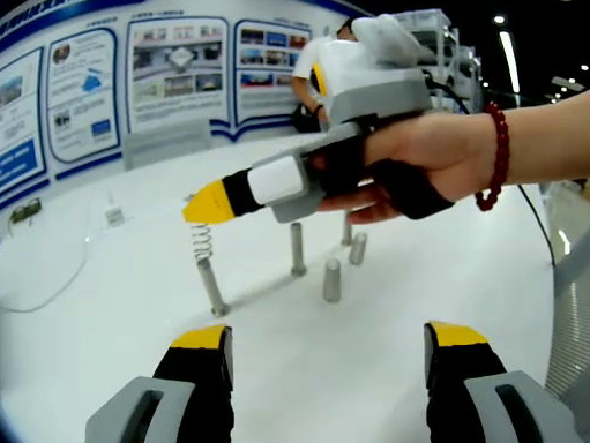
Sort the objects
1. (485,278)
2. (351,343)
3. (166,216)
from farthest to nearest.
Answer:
(166,216) > (485,278) > (351,343)

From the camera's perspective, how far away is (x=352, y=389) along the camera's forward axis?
0.137m

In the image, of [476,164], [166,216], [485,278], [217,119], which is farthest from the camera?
[217,119]

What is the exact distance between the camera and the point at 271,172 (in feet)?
0.421

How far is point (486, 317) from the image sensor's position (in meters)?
0.165

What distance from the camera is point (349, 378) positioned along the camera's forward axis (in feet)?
0.477

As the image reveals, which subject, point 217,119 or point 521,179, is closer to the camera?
point 521,179

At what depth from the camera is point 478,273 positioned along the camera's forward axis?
0.220 metres

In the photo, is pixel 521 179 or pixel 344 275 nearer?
pixel 521 179

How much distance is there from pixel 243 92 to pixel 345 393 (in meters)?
2.480

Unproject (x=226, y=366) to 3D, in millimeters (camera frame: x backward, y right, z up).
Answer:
(-88, -30, -61)

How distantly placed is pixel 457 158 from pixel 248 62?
2496 millimetres

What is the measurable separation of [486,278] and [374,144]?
219mm

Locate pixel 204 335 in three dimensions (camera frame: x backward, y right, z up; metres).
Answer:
(-0.099, -0.043, -0.052)

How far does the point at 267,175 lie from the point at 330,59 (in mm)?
81

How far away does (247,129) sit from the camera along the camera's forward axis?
2322 mm

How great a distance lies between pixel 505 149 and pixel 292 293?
21.5cm

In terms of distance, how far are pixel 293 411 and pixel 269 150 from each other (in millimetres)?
880

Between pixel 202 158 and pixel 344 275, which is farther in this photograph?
pixel 202 158

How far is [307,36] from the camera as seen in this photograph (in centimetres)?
225.0

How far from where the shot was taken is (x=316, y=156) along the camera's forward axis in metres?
0.134

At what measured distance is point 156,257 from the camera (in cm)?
29.2

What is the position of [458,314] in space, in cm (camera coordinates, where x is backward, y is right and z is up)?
(-17.8, 14.9, -8.9)
